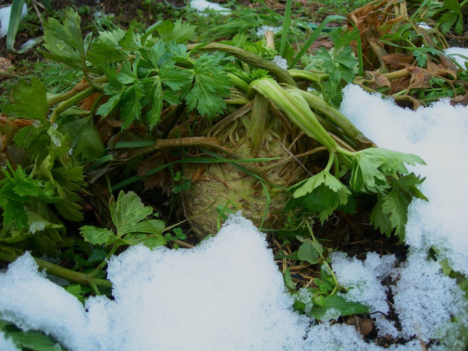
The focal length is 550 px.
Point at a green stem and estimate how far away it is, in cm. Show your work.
Location: (251, 60)
Opposite edges: (191, 44), (297, 86)
Size in the image = sqrt((297 - 191)^2 + (86 - 44)^2) = 114 px
Actual size: about 11.6 cm
Distance = focal length * actual size / size in the image = 550 * 11.6 / 114 = 56.0 cm
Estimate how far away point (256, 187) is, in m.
0.570
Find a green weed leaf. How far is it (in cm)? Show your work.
Location: (133, 215)
Opposite edges: (109, 202), (161, 233)
Size in the image = sqrt((161 - 109)^2 + (233 - 202)^2) = 61 px
Actual size: about 5.9 cm
Distance = focal length * actual size / size in the image = 550 * 5.9 / 61 = 53.2 cm
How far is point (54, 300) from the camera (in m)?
0.464
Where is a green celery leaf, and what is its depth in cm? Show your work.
Location: (208, 87)
Opposite edges: (207, 117), (210, 55)
Size in the image = sqrt((210 - 207)^2 + (117 - 55)^2) = 62 px
Actual size: about 6.0 cm
Distance = focal length * actual size / size in the image = 550 * 6.0 / 62 = 53.2 cm
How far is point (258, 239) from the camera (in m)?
0.546
